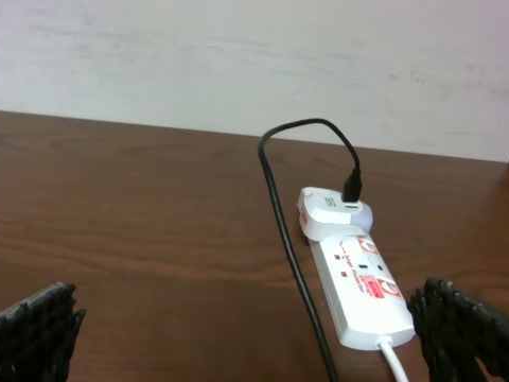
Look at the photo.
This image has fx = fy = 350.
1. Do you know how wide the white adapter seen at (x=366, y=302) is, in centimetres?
6.0 cm wide.
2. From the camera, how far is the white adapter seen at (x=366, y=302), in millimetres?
Estimated at 275 mm.
